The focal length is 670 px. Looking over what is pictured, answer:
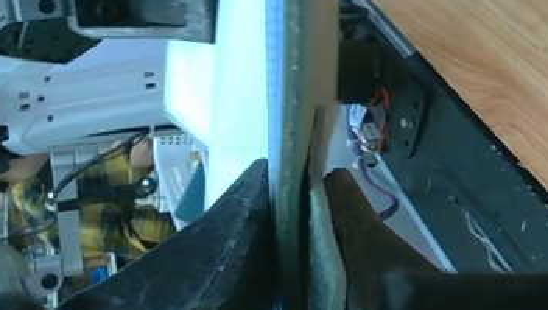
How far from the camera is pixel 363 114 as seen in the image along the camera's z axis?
2.181 feet

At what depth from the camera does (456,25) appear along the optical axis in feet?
1.640

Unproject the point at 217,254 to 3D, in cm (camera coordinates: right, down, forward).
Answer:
(-0.8, 1.4, 9.6)

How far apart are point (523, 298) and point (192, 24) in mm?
164

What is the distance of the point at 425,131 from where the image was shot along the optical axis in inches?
22.08

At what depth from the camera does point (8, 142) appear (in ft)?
1.854

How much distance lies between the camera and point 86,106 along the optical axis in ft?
1.865

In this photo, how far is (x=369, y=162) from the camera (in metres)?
0.664

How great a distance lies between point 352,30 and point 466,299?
0.628 m

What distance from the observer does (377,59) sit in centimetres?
61.3

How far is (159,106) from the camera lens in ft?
1.883

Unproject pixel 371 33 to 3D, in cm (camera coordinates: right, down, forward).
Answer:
(9.4, -11.7, 62.8)

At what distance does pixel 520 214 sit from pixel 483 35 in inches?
5.10

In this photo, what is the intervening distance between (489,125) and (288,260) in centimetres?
39.4

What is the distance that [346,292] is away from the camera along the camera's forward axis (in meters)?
0.081

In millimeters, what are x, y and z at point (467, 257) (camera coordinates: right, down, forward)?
(151, 79, 518)

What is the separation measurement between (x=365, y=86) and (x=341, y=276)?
0.542 meters
